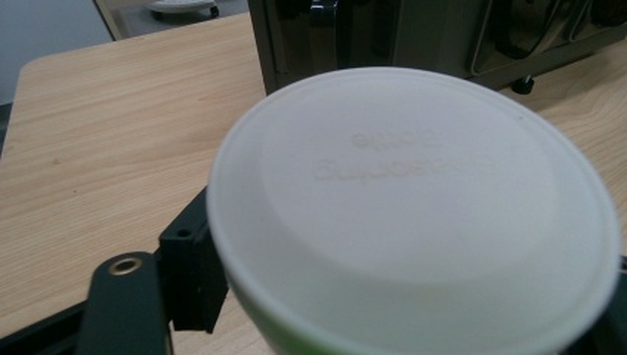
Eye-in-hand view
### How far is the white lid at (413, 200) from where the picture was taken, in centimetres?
7.4 centimetres

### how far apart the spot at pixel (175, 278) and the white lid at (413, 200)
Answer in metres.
0.061 metres

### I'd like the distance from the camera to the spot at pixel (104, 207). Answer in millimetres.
286 millimetres

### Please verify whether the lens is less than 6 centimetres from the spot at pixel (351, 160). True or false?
false

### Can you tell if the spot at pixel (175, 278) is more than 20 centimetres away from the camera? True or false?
false

